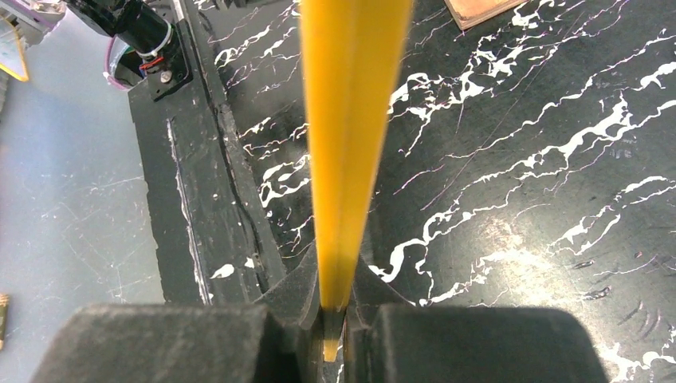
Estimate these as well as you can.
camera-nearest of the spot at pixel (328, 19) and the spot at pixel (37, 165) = the spot at pixel (328, 19)
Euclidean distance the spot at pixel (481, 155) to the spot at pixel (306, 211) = 18cm
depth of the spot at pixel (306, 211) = 36cm
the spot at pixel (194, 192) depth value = 42cm
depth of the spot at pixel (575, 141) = 28cm
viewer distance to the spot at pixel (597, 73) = 29cm
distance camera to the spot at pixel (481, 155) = 31cm
